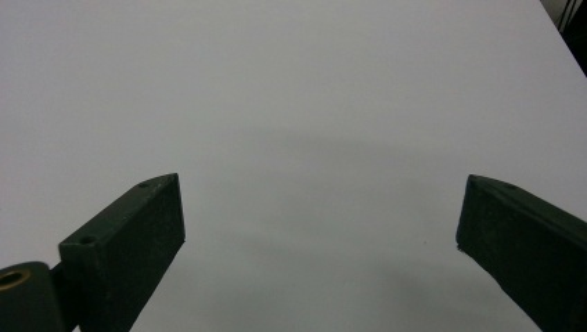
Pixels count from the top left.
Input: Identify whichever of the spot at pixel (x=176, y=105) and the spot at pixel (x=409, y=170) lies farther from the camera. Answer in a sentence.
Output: It's the spot at pixel (x=176, y=105).
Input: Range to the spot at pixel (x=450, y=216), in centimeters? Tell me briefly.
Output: Roughly 13.1 centimeters from the viewpoint.
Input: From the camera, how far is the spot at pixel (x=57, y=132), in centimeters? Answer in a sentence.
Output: That's 16.5 centimeters.
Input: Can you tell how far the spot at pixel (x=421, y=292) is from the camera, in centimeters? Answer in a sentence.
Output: Its depth is about 11.2 centimeters.
